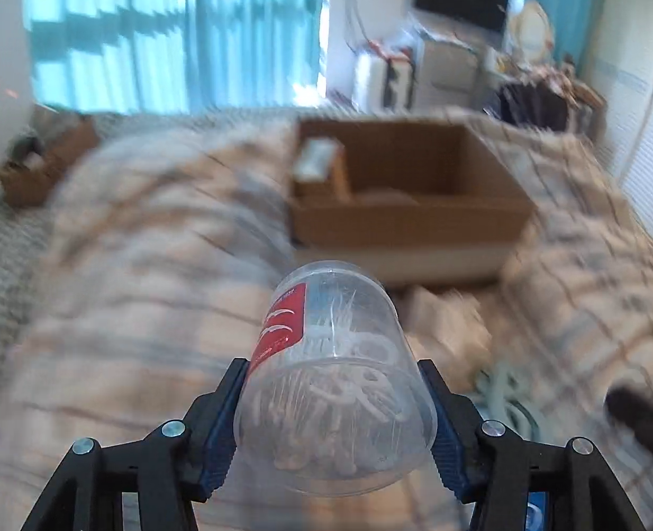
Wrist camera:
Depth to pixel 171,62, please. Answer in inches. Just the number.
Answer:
58
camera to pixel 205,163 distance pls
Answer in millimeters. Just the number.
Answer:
380
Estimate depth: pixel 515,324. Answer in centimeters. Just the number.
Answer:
26
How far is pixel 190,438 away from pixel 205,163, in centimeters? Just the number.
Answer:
38
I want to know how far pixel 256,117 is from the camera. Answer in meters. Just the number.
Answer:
0.61
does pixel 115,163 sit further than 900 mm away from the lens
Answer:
no
